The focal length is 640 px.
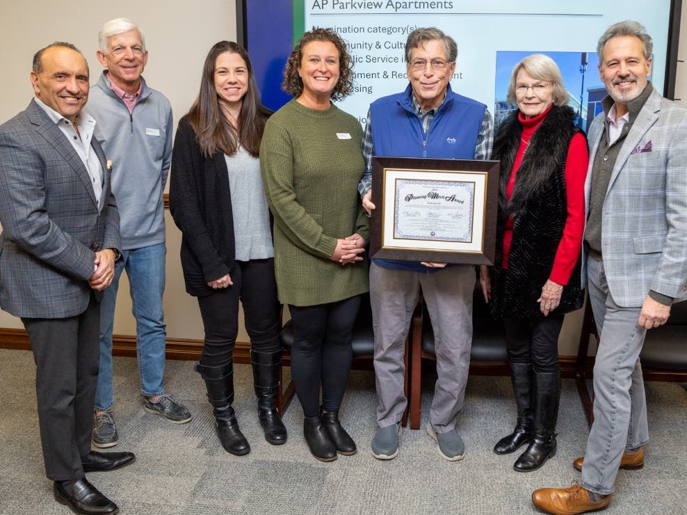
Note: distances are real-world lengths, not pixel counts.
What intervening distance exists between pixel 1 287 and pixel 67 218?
31 centimetres

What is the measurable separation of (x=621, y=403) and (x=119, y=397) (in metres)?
2.28

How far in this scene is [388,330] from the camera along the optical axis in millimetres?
2480

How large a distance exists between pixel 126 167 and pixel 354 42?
1228 mm

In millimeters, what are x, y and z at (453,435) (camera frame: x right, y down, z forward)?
(445, 722, 2598)

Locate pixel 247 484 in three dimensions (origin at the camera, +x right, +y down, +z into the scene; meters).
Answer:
(-0.36, 0.84, 2.38)

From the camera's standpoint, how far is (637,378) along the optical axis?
225cm

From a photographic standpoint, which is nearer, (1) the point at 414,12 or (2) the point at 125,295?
(1) the point at 414,12

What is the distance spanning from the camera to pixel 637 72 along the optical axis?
195 cm

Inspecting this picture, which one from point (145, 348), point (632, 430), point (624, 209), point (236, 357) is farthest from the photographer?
point (236, 357)

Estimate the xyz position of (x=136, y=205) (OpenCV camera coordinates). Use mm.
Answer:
(-836, -209, 2606)

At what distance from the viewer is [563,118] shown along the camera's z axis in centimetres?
218

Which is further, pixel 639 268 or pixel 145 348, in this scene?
pixel 145 348

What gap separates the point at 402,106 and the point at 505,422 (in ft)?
4.90

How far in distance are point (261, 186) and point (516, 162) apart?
945 millimetres

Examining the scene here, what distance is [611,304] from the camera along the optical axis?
2.05 meters

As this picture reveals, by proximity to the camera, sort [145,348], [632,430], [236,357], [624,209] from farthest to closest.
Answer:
[236,357] > [145,348] > [632,430] > [624,209]

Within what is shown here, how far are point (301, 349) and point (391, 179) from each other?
2.52ft

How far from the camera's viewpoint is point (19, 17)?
11.2ft

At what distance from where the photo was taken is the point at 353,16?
3017mm

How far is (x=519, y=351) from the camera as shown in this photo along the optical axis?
2.49 meters

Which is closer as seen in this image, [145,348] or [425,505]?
[425,505]

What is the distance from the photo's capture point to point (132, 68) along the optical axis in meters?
2.51
